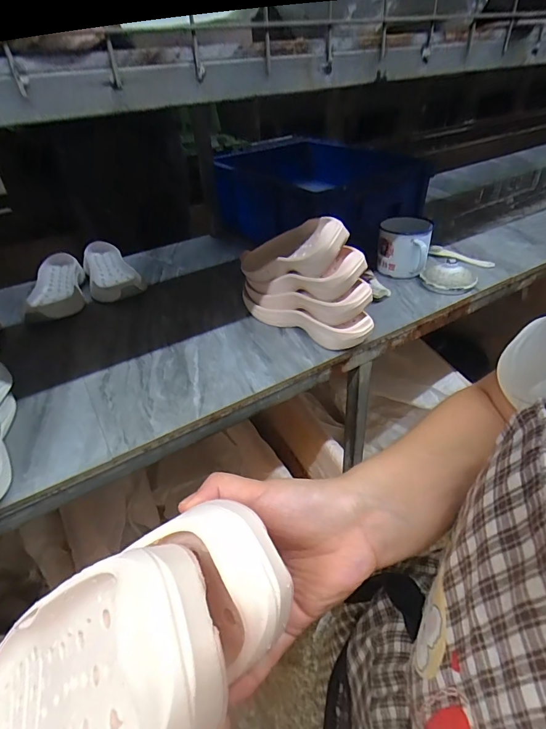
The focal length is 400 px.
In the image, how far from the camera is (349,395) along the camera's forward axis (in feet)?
2.375

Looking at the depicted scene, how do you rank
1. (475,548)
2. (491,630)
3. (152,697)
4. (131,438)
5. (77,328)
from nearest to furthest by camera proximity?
(152,697), (491,630), (475,548), (131,438), (77,328)

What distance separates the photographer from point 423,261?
784 mm

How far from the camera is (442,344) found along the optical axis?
4.611 ft

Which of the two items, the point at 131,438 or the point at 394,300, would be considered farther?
the point at 394,300

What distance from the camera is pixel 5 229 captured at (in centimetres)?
178.5

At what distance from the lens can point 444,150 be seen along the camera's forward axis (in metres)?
2.219

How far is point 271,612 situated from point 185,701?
48 millimetres

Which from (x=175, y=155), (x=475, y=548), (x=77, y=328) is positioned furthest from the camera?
(x=175, y=155)

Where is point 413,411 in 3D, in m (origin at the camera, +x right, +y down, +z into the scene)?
(0.453, 0.150, 1.281)

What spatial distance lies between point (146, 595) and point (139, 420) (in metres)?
0.418

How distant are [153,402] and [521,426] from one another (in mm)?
468

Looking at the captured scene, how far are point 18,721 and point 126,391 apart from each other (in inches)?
15.56

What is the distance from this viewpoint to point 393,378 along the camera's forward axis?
1.174 m

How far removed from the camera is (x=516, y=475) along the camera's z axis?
184 mm

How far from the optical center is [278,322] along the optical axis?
2.272 ft

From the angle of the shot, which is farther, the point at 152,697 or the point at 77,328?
the point at 77,328

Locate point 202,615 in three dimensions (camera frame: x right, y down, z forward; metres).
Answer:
(-0.026, 0.092, 0.146)

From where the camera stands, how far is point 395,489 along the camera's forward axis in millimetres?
243

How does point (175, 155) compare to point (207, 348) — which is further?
point (175, 155)

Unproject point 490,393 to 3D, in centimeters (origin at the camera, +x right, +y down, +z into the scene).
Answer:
(18.3, 2.4, 33.5)

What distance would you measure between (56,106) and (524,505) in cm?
39.8

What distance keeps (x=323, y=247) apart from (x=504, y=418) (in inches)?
12.55
